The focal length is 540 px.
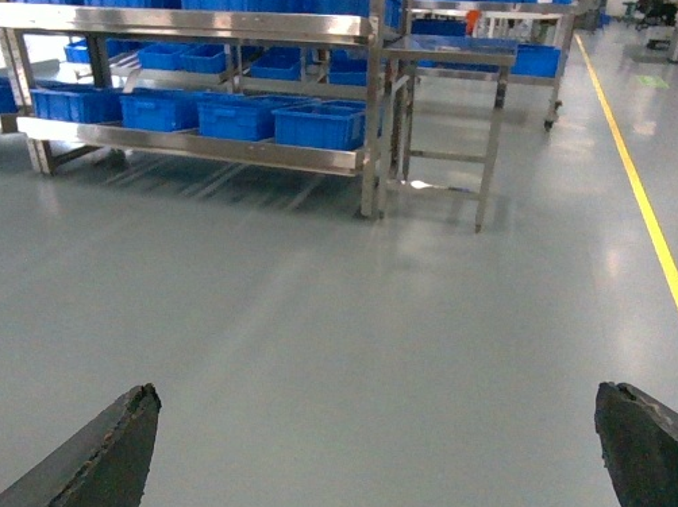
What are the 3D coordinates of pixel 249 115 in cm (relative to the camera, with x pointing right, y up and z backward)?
(-40.9, 62.7, -250.1)

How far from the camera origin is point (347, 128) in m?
2.367

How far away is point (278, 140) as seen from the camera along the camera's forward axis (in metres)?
2.449

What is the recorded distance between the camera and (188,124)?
9.067ft

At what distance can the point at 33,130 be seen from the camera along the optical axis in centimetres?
279.7

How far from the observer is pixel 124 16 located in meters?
2.392

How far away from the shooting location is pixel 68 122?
272.5cm

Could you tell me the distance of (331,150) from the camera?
2384 mm

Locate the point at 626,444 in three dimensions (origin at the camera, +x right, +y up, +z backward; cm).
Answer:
(4.8, -3.2, -9.1)

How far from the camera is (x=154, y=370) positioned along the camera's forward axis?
160.4cm

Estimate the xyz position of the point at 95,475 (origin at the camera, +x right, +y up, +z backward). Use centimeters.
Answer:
(-3.4, -3.1, -7.4)

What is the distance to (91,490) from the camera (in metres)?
0.073
